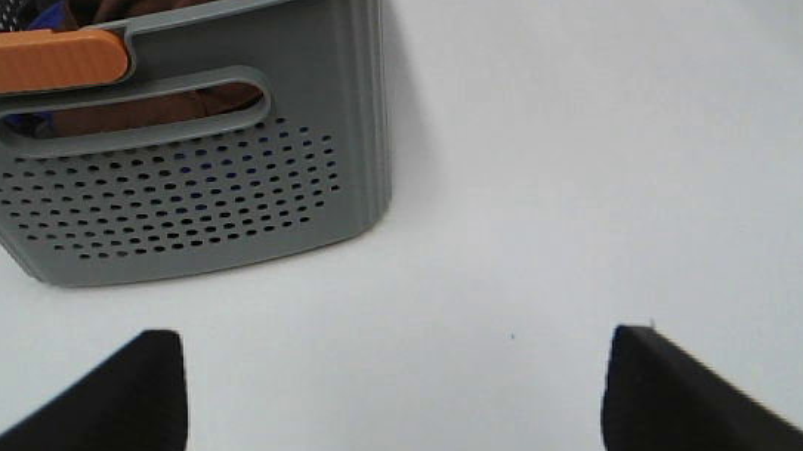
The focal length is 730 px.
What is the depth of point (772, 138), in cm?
48.8
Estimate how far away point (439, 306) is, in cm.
41.6
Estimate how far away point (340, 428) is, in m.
0.373
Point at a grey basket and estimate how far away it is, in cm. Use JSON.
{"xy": [283, 176], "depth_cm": 38.0}
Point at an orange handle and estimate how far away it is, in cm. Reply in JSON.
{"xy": [30, 61], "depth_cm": 28.5}
